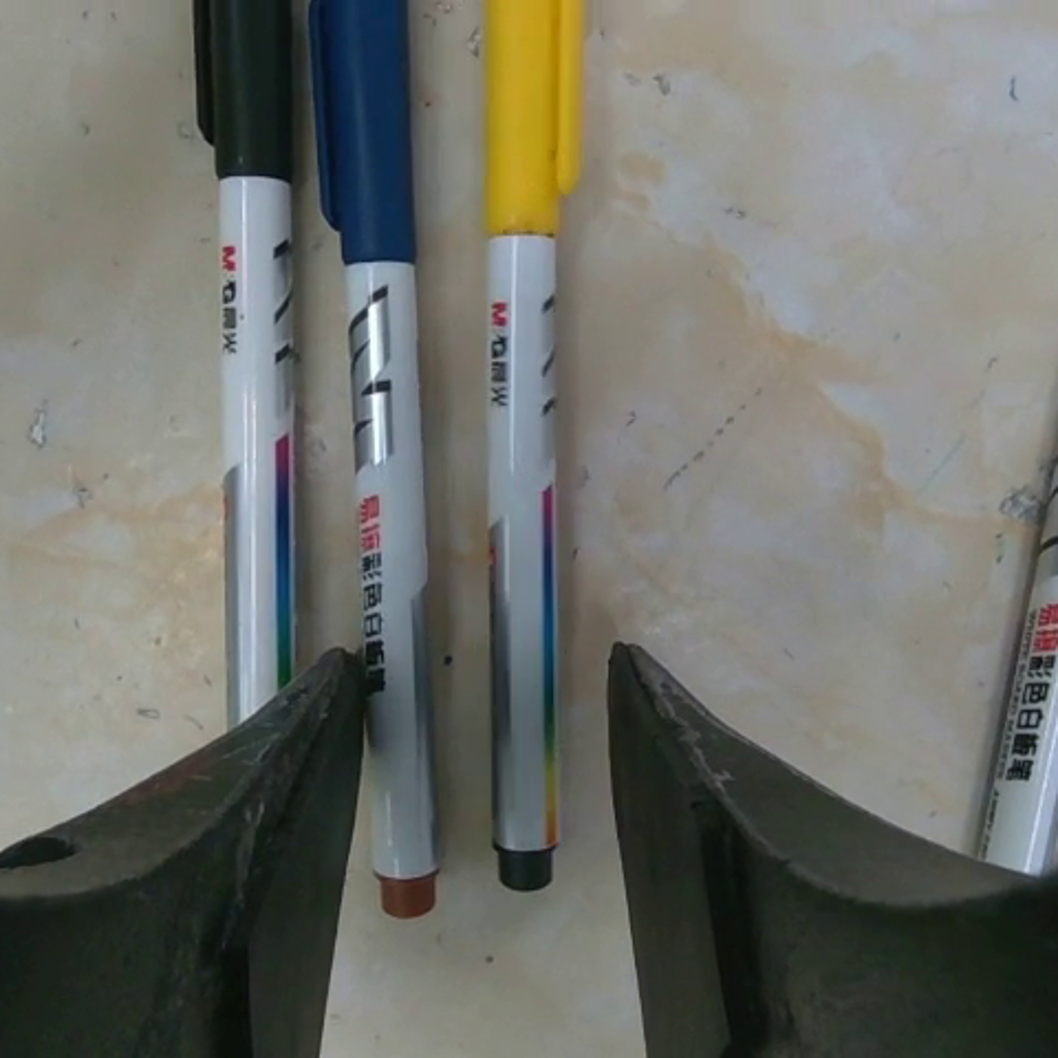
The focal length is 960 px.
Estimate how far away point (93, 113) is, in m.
0.138
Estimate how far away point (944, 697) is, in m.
0.160
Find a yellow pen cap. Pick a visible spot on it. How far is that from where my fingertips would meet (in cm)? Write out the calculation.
Where the fingertips would meet: at (486, 667), depth ≈ 14.9 cm
Yellow pen cap: at (527, 109), depth ≈ 13.3 cm
Ahead = object depth − fingertip depth = 13.3 − 14.9 = -1.6 cm
Right of the fingertips ≈ 0.6 cm
Down from the fingertips ≈ -8.0 cm
Distance = √(ahead² + right² + down²) = √((-1.6)² + 0.6² + (-8.0)²) = 8.2 cm
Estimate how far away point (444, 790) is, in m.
0.156
